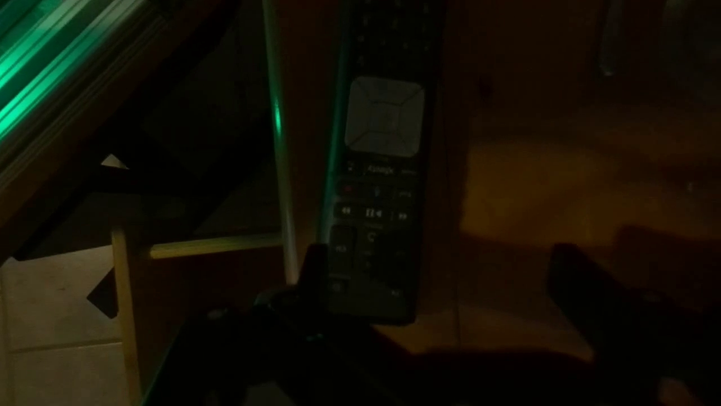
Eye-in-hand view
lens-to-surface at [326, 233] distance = 7.4 inches
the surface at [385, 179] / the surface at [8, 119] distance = 9.3 inches
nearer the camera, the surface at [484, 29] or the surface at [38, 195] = the surface at [484, 29]
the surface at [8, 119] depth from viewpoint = 9.9 inches
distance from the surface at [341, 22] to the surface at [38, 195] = 11.8 inches
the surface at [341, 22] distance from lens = 7.5 inches
